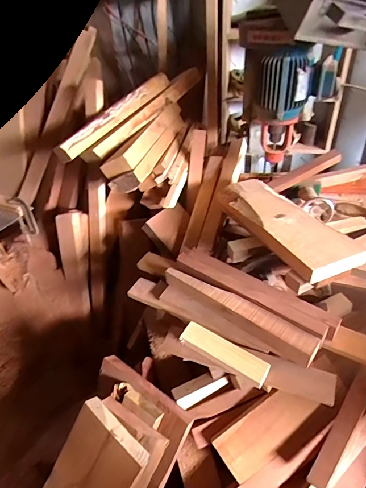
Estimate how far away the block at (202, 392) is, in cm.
92.8
